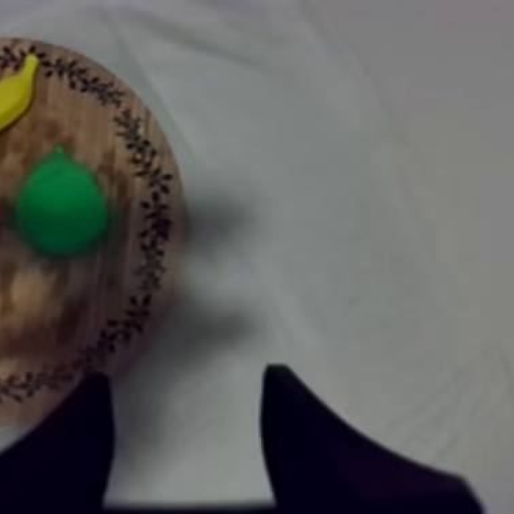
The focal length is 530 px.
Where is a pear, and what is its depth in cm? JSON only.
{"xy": [60, 205], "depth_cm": 34.1}
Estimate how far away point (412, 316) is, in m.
0.449
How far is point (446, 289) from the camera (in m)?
0.462
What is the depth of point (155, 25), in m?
0.431
